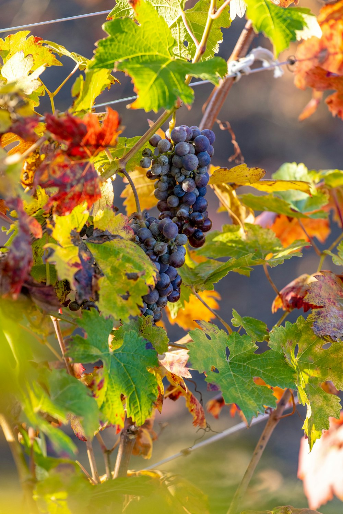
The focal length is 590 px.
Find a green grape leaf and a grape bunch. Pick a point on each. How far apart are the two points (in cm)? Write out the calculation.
Green grape leaf: pixel (119, 368), depth ≈ 54.4 cm
Grape bunch: pixel (174, 208), depth ≈ 62.0 cm
Gap across the image ≈ 16.2 cm
Depth gap = 62.0 − 54.4 = 7.6 cm
Straight-line distance = √(gap across the image² + depth gap²) = √(16.2² + 7.6²) = 17.9 cm
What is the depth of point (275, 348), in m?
0.604
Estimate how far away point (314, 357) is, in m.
0.637
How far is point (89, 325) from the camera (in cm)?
53.0
